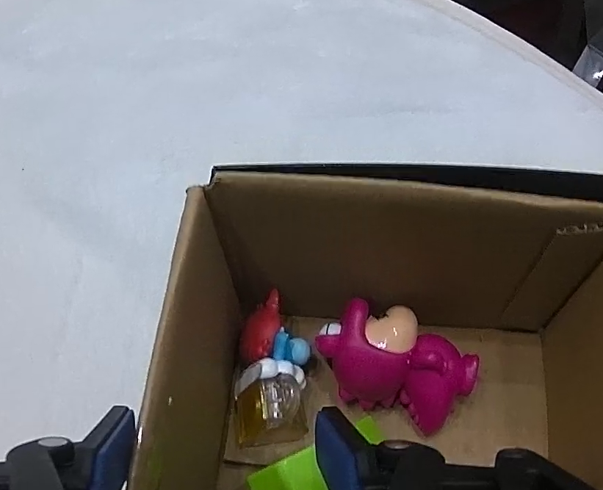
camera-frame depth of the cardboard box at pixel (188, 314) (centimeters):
15.8
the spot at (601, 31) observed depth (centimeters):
52.3
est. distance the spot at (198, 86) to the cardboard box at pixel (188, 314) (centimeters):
22.1
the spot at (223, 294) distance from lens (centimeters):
19.6
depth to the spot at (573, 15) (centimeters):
62.9
